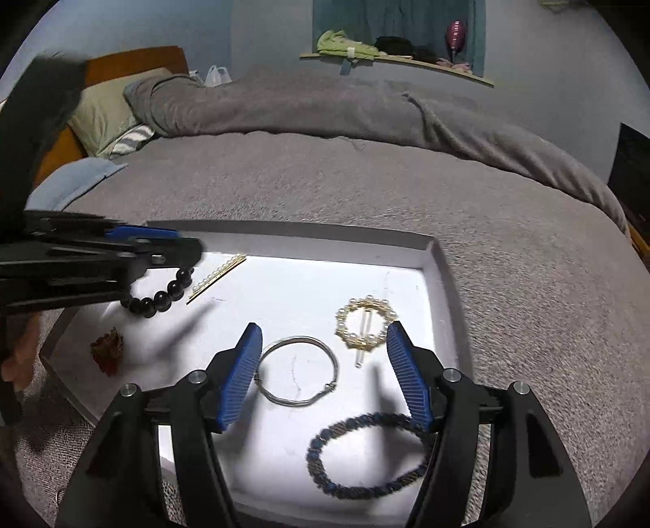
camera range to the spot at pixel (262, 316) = 7 in
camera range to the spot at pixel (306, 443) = 4 in
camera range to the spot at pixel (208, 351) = 6 in
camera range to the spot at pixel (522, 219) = 11 in
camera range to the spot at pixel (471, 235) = 10 in
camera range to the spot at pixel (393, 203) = 12 in
